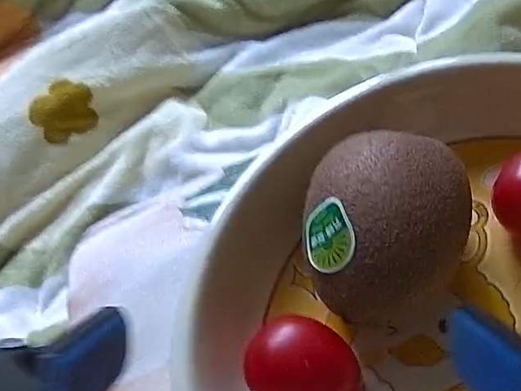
For an observer opposite the camera and looking at it, does the red cherry tomato @ <299, 367> appear to the left of the kiwi? Answer: No
Would a line sliding down from the top of the photo reach the red cherry tomato @ <299, 367> before the kiwi? Answer: No
If we want the red cherry tomato @ <299, 367> and the kiwi less likely to touch, which way should the red cherry tomato @ <299, 367> be nudged sideways in the picture, left or right? Answer: Left
